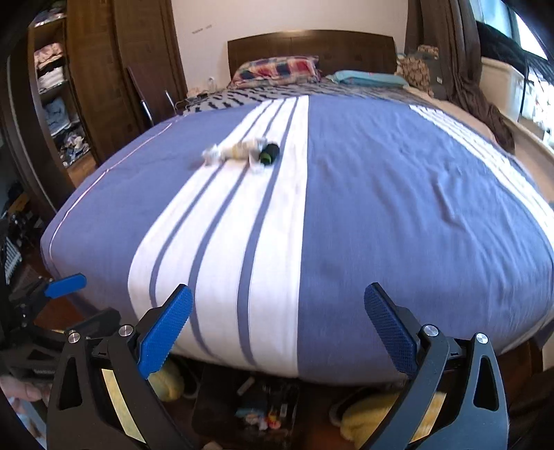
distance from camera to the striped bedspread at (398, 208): 213 mm
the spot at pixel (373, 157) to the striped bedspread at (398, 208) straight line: 136 mm
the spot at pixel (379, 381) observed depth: 149 mm
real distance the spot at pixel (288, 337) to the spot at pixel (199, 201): 210 mm
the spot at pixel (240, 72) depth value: 1281 mm
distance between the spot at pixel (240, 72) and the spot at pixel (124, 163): 1267 mm
